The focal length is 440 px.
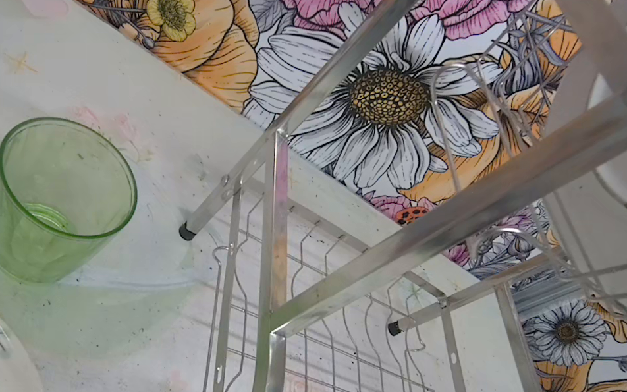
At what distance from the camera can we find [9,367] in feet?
0.803

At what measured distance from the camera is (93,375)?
0.956ft

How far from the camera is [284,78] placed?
595 mm

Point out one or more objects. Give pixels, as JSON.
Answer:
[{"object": "green tumbler", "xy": [54, 203]}]

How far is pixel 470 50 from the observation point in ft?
1.926

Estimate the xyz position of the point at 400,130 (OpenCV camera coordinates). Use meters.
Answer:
(0.116, -0.081, 0.663)

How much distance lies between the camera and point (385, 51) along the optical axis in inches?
22.77

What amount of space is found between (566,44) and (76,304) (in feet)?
1.966

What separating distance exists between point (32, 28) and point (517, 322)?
554mm

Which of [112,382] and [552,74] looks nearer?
[112,382]

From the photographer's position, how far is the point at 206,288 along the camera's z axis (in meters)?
0.405

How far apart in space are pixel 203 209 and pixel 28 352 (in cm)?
17.9

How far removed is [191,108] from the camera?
0.528m

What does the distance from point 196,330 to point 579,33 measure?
321mm

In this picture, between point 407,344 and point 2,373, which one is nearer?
point 2,373

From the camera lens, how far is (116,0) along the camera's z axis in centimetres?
51.8

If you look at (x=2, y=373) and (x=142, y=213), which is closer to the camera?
(x=2, y=373)

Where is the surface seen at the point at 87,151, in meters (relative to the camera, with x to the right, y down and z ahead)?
(-0.159, -0.029, 0.299)
